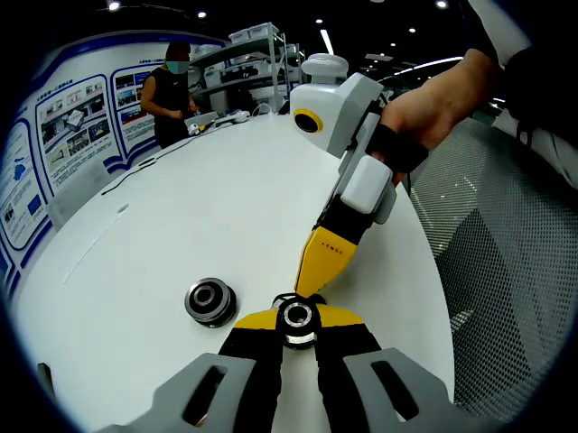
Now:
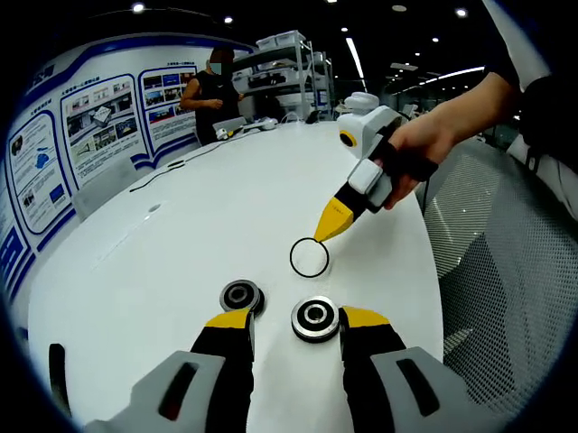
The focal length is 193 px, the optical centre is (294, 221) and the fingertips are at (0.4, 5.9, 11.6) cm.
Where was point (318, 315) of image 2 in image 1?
[301, 317]
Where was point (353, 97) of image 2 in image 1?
[315, 60]
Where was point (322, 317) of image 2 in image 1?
[306, 319]
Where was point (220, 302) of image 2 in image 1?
[186, 306]
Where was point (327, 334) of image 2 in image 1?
[312, 338]
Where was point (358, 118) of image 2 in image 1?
[329, 90]
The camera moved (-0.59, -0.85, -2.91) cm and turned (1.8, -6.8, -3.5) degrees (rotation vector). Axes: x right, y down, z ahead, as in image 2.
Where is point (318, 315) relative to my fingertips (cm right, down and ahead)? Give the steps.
In image 1: (301, 317)
Lens distortion: too large to triangulate
Depth ≈ 14.8 cm
Right of the camera ≈ 2.1 cm
Down from the camera ≈ 7.9 cm
From the fingertips = (right, down, depth) - fingertips = (2.1, 7.9, 14.8) - (0.4, 5.9, 11.6) = (1.7, 2.0, 3.2) cm
Between the fingers? no
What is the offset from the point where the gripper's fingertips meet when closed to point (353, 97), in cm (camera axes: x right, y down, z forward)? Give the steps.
In image 1: (315, 60)
Lens distortion: too large to triangulate
Depth ≈ 19.2 cm
Right of the camera ≈ 7.2 cm
Down from the camera ≈ -15.2 cm
From the fingertips = (right, down, depth) - fingertips = (7.2, -15.2, 19.2) - (0.4, 5.9, 11.6) = (6.8, -21.1, 7.6) cm
Between the fingers? no
